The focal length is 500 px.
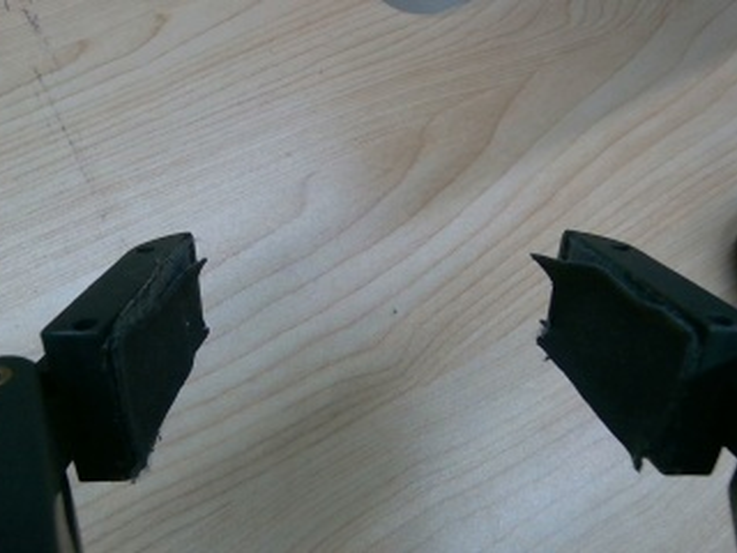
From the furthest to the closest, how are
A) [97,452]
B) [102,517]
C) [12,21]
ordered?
[12,21] > [102,517] > [97,452]

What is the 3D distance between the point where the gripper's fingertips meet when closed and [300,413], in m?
0.069

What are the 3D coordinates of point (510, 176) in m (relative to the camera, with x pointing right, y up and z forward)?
(0.054, 0.038, 0.195)

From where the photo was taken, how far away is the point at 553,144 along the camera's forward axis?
203mm

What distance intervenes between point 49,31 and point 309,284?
0.150 metres

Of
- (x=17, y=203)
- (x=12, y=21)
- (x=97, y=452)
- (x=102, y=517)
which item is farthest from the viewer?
(x=12, y=21)

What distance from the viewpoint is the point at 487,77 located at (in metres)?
0.211

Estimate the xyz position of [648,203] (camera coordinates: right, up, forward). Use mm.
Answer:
(108, 28, 198)

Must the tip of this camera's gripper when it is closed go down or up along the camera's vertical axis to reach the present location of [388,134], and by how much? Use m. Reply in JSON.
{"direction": "up", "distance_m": 0.050}

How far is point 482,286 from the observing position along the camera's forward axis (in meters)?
0.177

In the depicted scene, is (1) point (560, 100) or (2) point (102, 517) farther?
(1) point (560, 100)

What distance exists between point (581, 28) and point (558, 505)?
199mm

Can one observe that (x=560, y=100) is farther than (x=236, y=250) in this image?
Yes

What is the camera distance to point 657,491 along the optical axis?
160 millimetres

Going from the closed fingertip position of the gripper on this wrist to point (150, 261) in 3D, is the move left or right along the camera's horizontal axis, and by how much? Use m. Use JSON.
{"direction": "left", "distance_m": 0.039}

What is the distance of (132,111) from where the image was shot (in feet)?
0.606

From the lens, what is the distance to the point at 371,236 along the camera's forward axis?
17.9cm

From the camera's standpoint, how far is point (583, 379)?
9.8cm

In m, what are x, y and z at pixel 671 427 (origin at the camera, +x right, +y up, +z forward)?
(0.046, -0.023, 0.078)

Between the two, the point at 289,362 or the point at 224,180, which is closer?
the point at 289,362

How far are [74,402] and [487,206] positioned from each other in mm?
153

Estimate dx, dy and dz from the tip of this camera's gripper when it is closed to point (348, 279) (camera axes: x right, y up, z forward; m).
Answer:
(-0.006, -0.006, 0.064)

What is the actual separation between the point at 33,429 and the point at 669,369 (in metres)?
0.088

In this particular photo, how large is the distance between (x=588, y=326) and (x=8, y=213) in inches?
7.14

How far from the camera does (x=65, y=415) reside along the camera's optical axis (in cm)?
7.1

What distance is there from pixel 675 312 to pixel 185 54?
0.638 feet

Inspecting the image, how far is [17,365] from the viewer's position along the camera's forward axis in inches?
2.71
